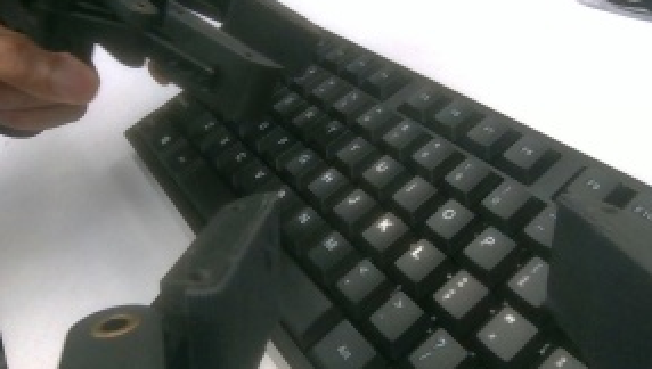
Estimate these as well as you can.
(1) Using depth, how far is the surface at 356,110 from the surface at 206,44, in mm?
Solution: 86 mm
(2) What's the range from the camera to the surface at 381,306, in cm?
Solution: 16.0 cm
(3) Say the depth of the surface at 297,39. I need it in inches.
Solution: 8.5 in
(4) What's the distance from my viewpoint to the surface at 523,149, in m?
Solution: 0.182 m
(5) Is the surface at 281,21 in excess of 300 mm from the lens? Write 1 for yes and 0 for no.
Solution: 0
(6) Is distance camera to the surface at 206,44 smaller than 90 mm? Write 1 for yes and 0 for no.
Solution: 0
